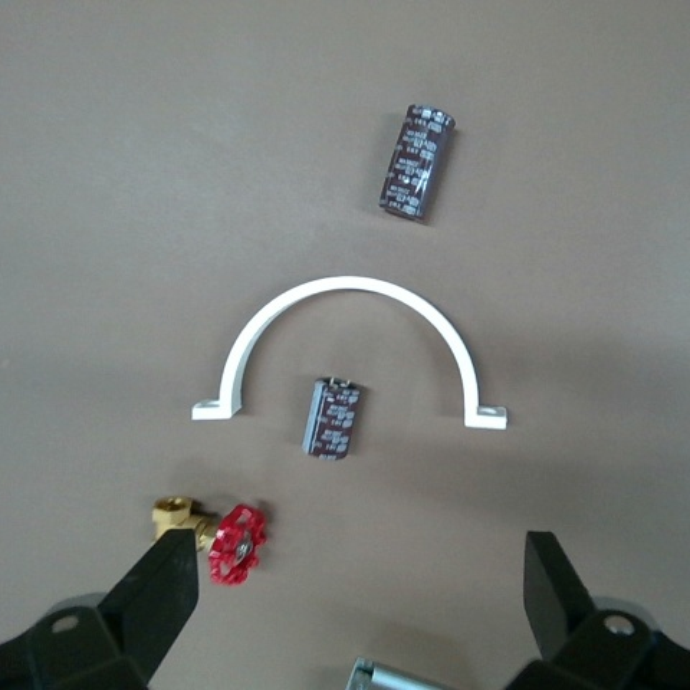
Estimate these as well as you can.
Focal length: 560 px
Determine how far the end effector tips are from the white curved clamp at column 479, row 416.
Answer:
around 19.0 cm
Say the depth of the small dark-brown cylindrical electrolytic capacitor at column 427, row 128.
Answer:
around 31.8 cm
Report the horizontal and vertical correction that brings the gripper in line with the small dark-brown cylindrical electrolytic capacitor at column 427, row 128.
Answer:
right by 2.8 cm, up by 17.5 cm
